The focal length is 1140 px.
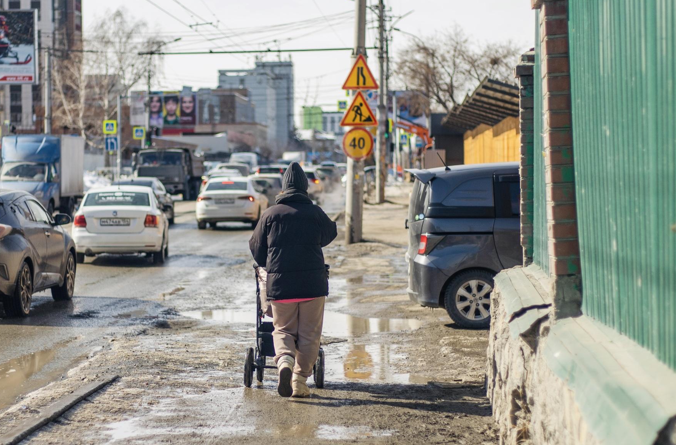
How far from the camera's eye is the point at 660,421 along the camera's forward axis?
3373 millimetres

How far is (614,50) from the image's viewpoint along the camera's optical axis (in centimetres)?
482

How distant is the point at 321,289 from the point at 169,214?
26.9 m

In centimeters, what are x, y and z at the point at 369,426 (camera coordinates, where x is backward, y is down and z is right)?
(-744, 133, 20)

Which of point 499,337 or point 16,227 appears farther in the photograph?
point 16,227

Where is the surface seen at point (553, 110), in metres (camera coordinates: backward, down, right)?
(-6.39, -0.62, 1.18)

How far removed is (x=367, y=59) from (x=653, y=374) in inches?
704

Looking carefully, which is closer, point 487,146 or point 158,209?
point 158,209

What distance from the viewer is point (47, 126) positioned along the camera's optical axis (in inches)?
1888

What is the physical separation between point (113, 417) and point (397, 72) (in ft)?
193

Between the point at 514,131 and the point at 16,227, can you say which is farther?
the point at 514,131

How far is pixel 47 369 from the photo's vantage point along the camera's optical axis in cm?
982

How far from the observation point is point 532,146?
880 centimetres

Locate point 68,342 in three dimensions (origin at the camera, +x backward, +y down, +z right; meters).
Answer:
(-11.42, 1.22, -2.74)

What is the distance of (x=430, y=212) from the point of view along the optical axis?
1225 cm

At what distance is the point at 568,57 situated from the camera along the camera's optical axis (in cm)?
636

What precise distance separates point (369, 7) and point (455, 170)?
31.4 meters

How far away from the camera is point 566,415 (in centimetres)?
477

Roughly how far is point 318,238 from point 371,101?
15586 mm

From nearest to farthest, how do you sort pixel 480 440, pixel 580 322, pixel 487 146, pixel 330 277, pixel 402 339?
pixel 580 322
pixel 480 440
pixel 402 339
pixel 330 277
pixel 487 146

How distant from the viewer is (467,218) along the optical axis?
40.2 feet

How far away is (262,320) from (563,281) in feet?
11.2

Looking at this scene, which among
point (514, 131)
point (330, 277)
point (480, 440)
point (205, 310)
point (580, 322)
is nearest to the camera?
point (580, 322)
